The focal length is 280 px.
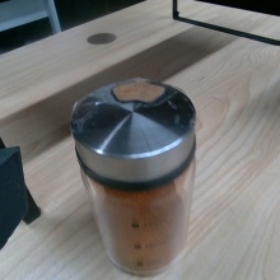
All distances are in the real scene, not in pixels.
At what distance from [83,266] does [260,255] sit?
4.64 inches

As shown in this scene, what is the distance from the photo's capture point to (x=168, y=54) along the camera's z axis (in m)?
0.407

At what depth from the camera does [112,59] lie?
0.407m

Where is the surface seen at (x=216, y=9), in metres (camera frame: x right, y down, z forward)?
(0.147, -0.250, 0.534)

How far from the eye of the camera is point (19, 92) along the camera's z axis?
35.4 centimetres

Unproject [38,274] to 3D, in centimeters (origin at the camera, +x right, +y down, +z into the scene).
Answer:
(-6.7, 8.8, 17.8)

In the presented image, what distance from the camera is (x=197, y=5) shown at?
55.6 centimetres

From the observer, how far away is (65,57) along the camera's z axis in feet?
1.379

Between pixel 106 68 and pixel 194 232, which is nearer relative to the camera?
pixel 194 232

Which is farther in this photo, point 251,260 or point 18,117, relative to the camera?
point 18,117

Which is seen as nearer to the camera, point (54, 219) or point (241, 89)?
point (54, 219)

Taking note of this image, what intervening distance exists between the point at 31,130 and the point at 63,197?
104 mm

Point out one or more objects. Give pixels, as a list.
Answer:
- steel cap [137, 179]

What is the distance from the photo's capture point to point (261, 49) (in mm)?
402

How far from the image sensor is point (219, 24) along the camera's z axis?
18.79 inches

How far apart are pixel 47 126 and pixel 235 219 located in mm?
207

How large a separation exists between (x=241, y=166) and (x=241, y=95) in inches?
4.27

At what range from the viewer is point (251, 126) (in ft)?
0.896
